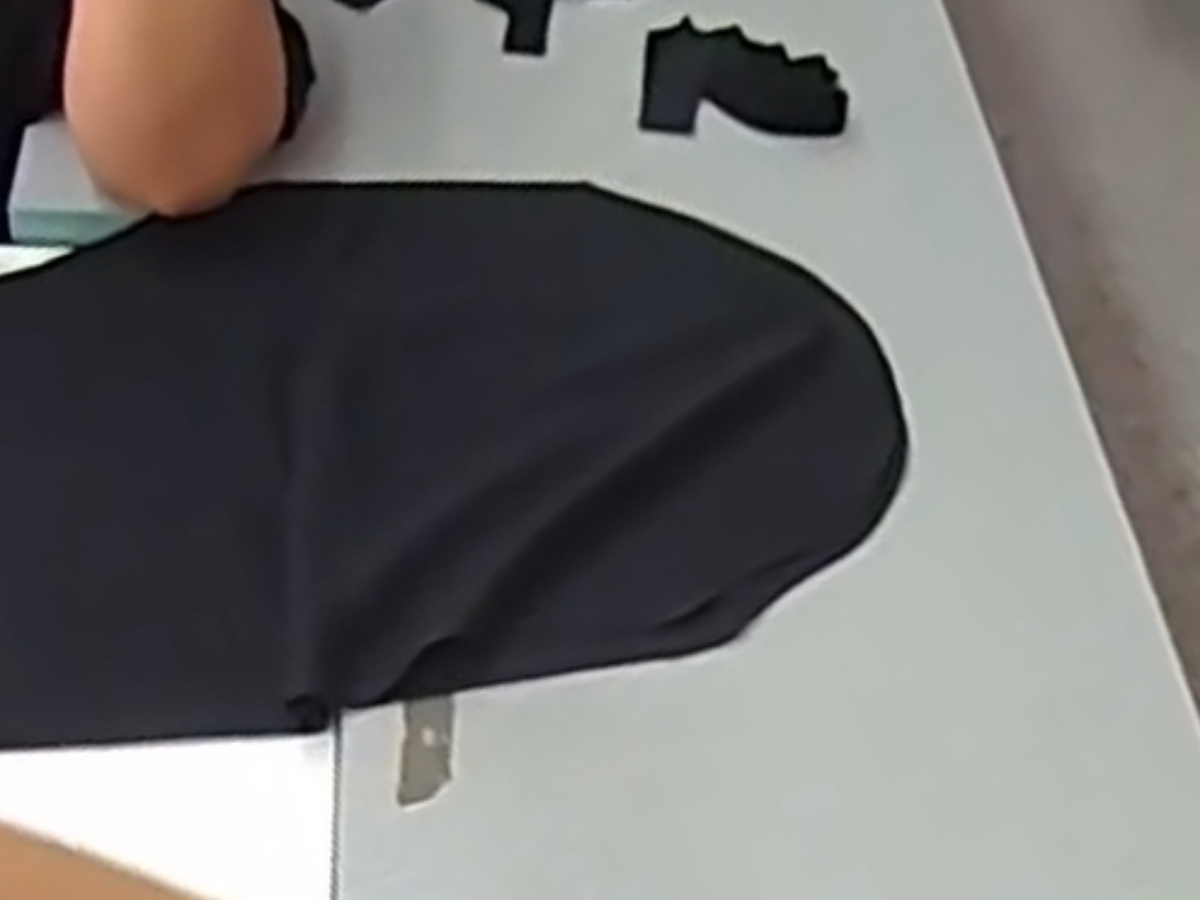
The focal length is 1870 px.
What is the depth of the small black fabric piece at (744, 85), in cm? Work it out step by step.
Opposite edges: (643, 75), (847, 93)
Actual size ~ 13.0 cm
Apparent size = sqrt((847 - 643)**2 + (93 - 75)**2) = 205 px
Depth = focal length * actual size / apparent size = 1870 * 13.0 / 205 = 118.6 cm
